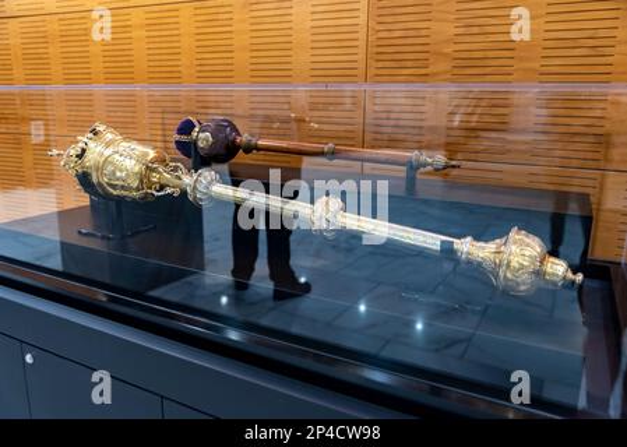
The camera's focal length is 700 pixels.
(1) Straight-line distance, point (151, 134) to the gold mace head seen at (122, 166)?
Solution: 0.58 m
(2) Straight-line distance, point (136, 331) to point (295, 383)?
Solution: 0.39 m
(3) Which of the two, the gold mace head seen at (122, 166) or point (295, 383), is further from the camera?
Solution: the gold mace head seen at (122, 166)
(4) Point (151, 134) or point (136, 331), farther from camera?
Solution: point (151, 134)
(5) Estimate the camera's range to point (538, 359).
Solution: 1.29 m
